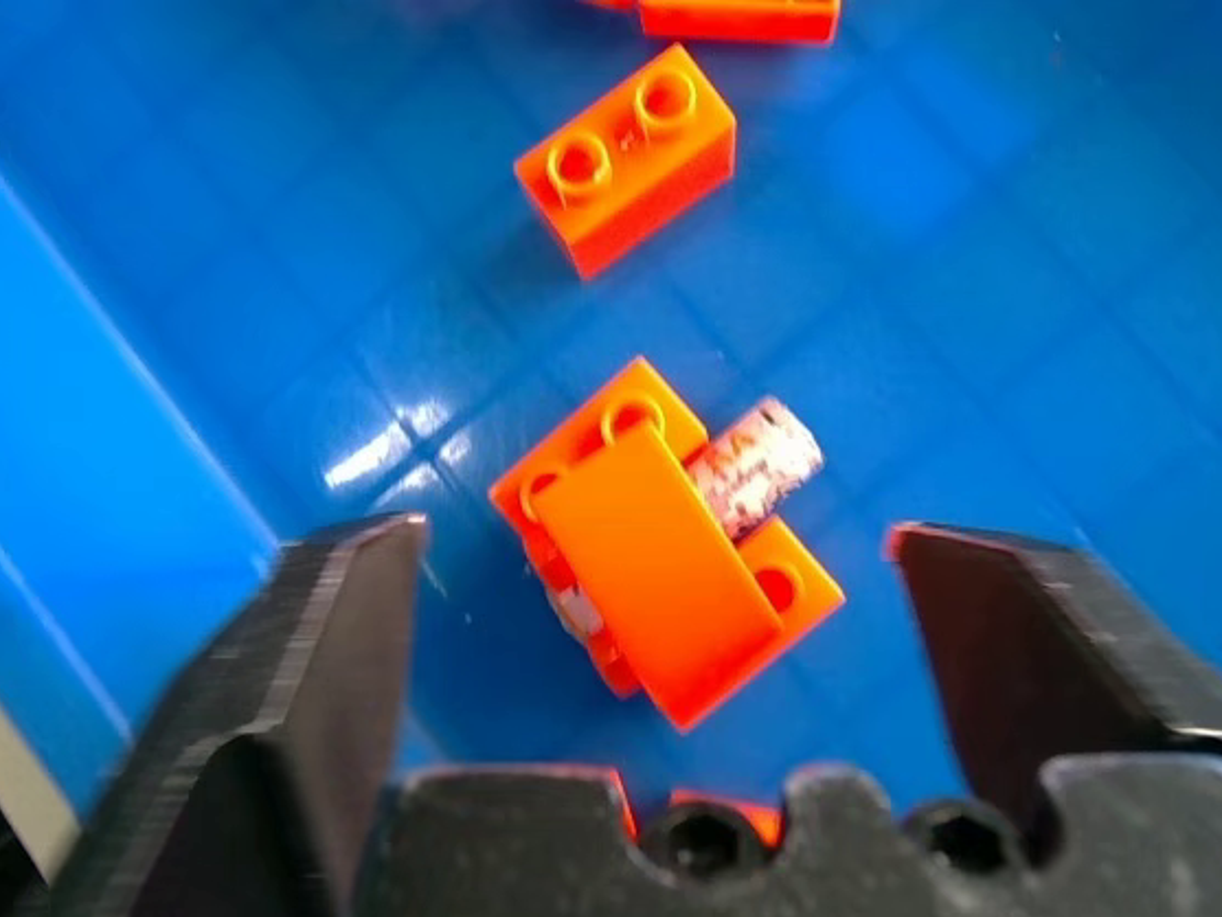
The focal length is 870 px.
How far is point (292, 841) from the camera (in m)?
0.065
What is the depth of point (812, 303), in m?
0.143
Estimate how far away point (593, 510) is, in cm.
11.9
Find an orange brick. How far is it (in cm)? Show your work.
Position in the image: (650, 148)
Endpoints: (546, 224), (720, 97)
Size in the image = sqrt((720 - 546)^2 + (224 - 97)^2) = 215 px
True size ≈ 3.3 cm
Distance = focal length * true size / size in the image = 870 * 3.3 / 215 = 13.4 cm
